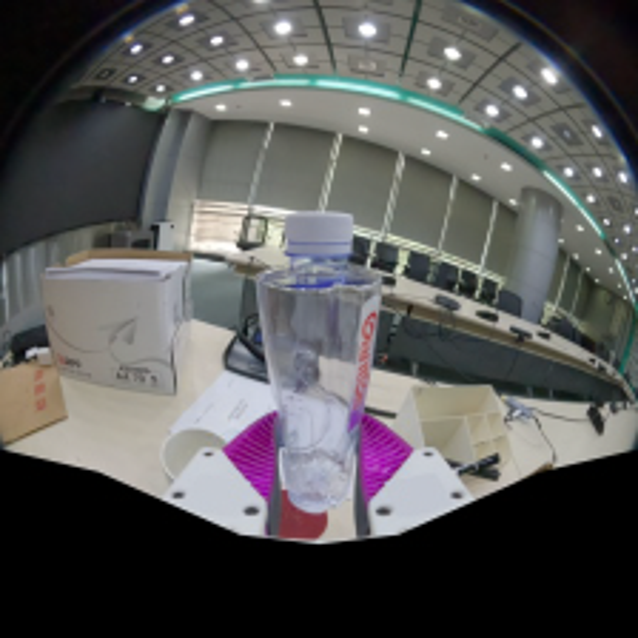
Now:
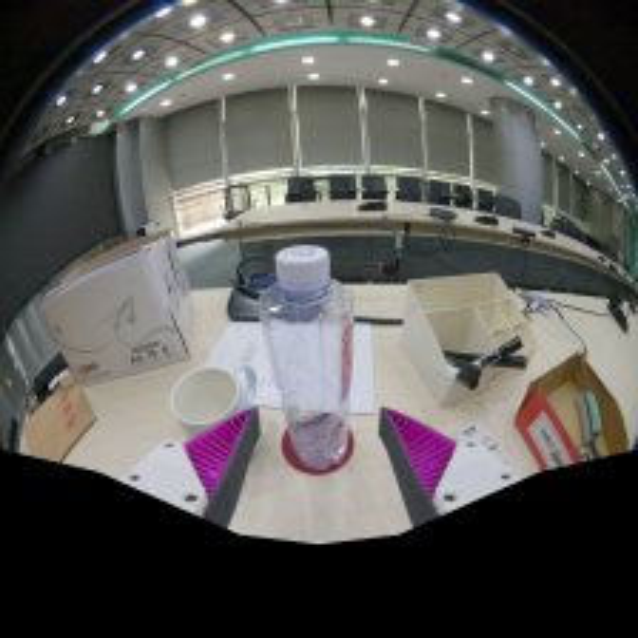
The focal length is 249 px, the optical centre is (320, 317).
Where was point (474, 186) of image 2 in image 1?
[481, 274]
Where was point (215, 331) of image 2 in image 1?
[207, 375]
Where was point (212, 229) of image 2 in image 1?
[220, 251]
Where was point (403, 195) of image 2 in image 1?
[411, 271]
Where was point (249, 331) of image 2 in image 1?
[242, 387]
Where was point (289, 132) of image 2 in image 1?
[322, 179]
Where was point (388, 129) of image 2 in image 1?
[415, 202]
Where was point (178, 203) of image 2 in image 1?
[197, 214]
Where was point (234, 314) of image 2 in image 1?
[230, 363]
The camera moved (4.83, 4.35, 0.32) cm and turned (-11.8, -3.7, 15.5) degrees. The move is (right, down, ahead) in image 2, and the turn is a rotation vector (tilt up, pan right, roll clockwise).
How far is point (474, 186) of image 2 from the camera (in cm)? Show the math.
Match in image 1: (481, 274)
Lens distortion: too large to triangulate
Depth by eye ≈ 452.8 cm
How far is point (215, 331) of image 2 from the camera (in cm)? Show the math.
Match in image 1: (207, 375)
Lens distortion: too large to triangulate
Depth by eye ≈ 49.5 cm
